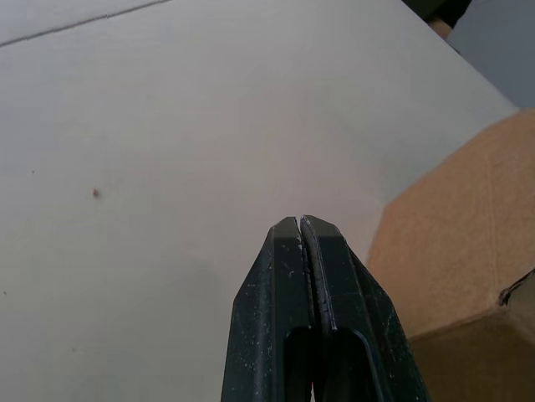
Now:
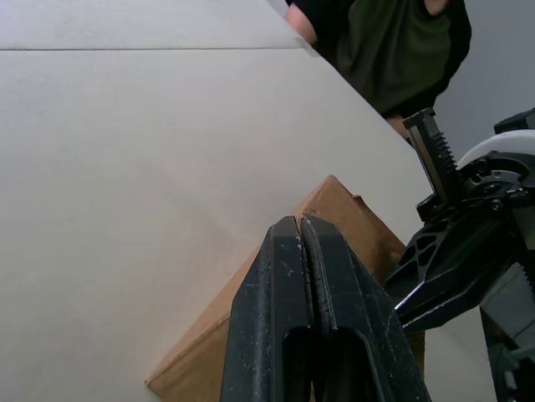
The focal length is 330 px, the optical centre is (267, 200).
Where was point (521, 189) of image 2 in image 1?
out of view
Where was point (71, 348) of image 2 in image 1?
hidden
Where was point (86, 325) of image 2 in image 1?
hidden
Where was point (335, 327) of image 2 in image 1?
on the gripper
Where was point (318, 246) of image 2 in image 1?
on the gripper
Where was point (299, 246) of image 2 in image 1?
on the gripper
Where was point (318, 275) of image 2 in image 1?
on the gripper
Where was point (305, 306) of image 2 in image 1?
on the gripper
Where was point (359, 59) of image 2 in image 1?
out of view
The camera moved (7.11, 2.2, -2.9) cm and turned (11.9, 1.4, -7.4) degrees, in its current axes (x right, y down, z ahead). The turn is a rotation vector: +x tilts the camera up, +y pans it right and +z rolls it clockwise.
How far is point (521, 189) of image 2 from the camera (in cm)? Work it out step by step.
In image 1: out of view, so can't triangulate
Depth by eye ≈ 11.9 cm
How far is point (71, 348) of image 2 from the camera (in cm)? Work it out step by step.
In image 1: hidden, so can't triangulate
Depth by eye ≈ 11.1 cm
